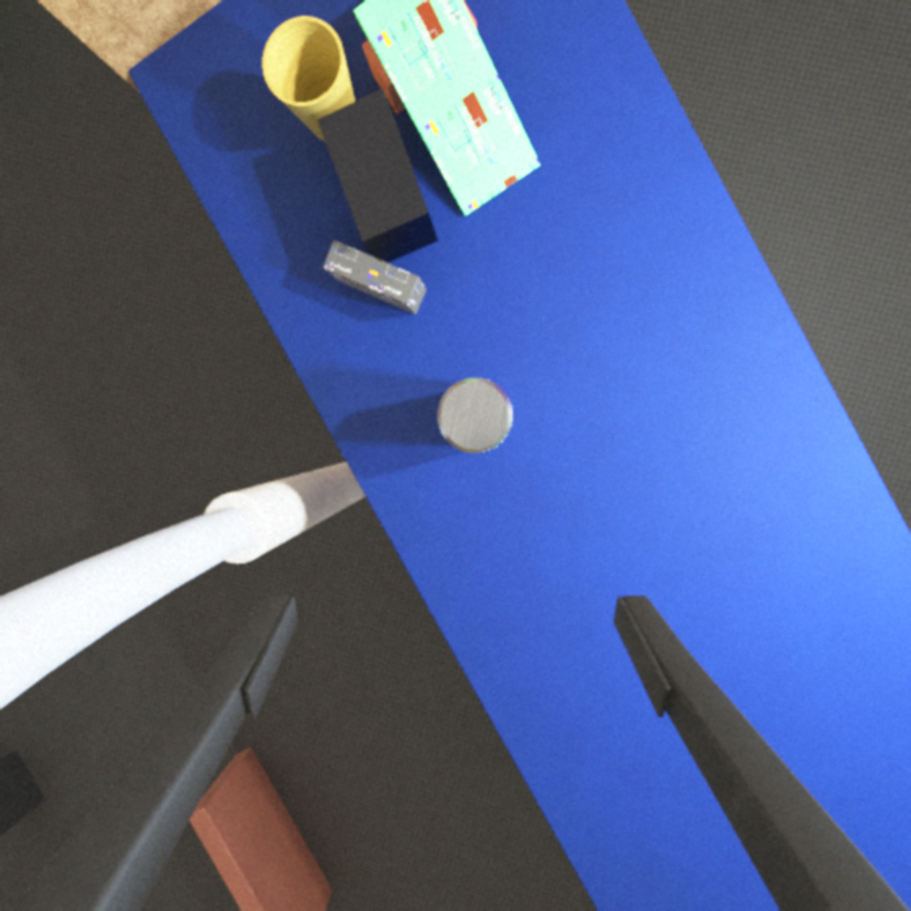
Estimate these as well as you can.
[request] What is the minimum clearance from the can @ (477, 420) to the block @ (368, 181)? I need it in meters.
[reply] approximately 0.175 m
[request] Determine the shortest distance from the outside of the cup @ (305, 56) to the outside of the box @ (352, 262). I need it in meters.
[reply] approximately 0.125 m
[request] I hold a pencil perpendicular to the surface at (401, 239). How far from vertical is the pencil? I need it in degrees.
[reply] approximately 90 degrees
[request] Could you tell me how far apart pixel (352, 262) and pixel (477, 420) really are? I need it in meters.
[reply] approximately 0.232 m
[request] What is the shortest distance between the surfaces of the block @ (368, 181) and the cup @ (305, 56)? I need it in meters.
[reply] approximately 0.010 m
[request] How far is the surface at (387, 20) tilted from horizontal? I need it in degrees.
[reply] approximately 17 degrees
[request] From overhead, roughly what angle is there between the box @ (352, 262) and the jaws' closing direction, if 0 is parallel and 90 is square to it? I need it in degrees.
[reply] approximately 24 degrees
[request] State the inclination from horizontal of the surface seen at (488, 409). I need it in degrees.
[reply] approximately 0 degrees
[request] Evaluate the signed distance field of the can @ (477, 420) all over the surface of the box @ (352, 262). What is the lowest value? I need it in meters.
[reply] approximately 0.108 m
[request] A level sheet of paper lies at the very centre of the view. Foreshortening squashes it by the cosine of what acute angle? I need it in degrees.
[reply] approximately 7 degrees
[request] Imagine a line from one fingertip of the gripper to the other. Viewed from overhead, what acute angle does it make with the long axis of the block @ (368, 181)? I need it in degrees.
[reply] approximately 69 degrees
